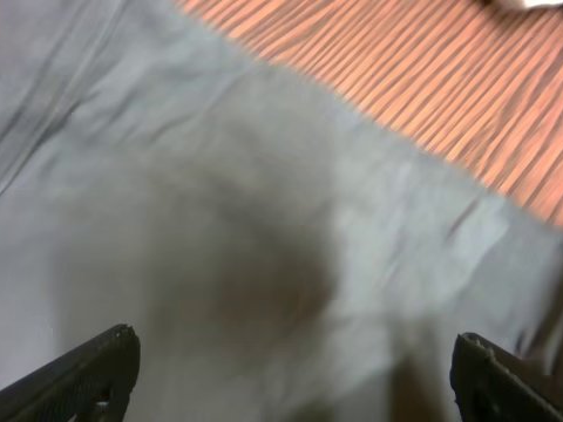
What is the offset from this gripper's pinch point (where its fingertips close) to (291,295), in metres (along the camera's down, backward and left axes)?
(0.000, -0.056, -0.001)

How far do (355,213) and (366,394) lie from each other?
0.072m

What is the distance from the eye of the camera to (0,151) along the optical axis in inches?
5.94

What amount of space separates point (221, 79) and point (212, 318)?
96 millimetres

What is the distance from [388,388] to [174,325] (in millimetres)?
89

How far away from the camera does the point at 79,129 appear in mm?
153

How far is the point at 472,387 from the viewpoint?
0.084 meters

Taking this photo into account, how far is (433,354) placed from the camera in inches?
5.99

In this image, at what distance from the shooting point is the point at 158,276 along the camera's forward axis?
150mm

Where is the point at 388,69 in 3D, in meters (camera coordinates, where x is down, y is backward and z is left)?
(-0.061, -0.162, -0.046)

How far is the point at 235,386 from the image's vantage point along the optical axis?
0.147 metres

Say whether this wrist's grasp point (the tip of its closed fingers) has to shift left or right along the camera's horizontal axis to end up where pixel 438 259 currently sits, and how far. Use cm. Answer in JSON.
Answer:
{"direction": "right", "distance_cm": 6.2}

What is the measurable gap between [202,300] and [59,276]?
5.5cm

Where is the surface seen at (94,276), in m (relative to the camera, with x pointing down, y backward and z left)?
(0.025, -0.148, 0.072)

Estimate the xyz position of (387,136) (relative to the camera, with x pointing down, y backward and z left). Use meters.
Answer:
(-0.031, -0.159, -0.045)

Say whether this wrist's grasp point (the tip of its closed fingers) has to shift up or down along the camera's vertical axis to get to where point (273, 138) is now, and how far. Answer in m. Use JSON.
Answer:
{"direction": "up", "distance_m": 0.064}

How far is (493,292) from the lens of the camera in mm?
156

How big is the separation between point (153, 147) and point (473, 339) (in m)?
0.130

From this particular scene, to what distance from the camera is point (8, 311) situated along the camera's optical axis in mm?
146

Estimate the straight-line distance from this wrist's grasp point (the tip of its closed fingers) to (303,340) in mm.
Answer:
58

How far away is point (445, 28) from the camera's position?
165 millimetres

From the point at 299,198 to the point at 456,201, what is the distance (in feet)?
0.220
